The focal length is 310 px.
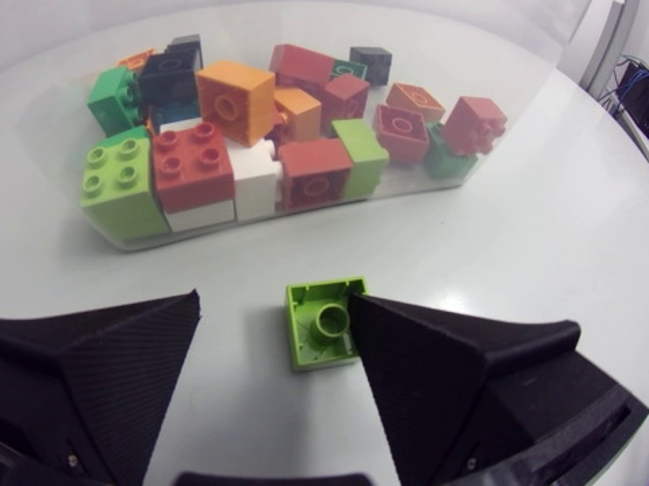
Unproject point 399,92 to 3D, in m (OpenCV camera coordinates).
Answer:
(0.029, -0.053, 0.099)

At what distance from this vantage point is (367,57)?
0.08 meters

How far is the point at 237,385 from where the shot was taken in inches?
4.45

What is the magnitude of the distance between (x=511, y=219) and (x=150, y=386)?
0.22 meters

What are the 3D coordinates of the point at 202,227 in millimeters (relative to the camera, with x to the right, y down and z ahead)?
(-58, -7, 137)

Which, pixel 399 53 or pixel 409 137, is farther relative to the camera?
pixel 409 137

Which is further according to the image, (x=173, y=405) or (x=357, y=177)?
(x=357, y=177)

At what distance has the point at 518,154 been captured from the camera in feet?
0.77

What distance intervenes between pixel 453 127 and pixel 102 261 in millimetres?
187

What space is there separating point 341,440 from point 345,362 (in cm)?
3.5

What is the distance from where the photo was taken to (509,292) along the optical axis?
15.7 centimetres

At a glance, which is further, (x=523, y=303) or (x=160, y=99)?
(x=523, y=303)

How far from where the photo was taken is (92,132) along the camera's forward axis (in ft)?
0.22

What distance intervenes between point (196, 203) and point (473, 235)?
15.7cm

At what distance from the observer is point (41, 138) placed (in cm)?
6.0

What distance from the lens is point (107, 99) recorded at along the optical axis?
6.1 cm

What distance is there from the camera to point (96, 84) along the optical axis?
5.6 cm
